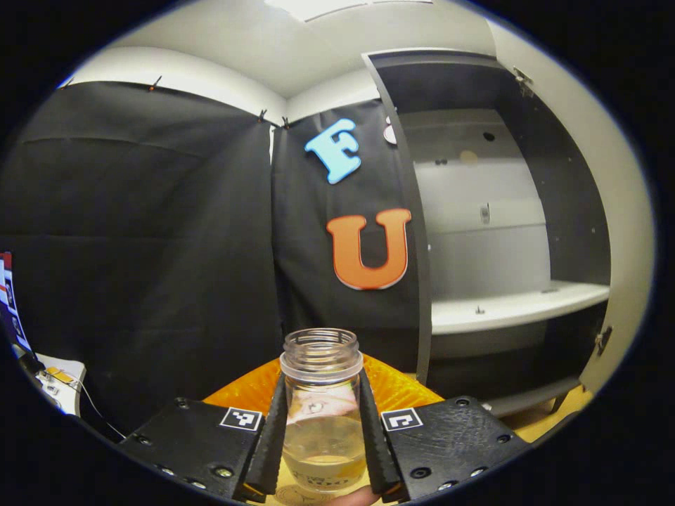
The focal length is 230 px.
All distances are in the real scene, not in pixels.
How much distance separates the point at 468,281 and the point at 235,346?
0.79 meters

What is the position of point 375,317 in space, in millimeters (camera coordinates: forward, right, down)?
(715, 129, 243)

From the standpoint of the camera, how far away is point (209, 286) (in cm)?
68.2

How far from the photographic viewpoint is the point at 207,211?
69.9cm

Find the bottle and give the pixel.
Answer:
(322,404)

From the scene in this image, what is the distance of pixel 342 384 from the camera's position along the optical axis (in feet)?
0.30

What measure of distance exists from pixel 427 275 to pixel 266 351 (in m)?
0.79

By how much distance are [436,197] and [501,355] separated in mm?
493

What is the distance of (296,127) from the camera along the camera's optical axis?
990 mm

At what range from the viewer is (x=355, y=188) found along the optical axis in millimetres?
816

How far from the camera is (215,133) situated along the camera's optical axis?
0.71 meters

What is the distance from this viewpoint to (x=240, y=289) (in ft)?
2.50

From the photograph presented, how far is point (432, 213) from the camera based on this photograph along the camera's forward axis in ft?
1.61

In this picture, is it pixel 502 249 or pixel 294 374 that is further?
pixel 502 249

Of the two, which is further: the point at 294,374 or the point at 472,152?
the point at 472,152

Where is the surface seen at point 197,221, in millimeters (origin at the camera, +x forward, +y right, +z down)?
(673, -488, -126)

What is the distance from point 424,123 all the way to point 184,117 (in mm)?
888

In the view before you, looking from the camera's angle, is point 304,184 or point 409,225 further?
point 304,184
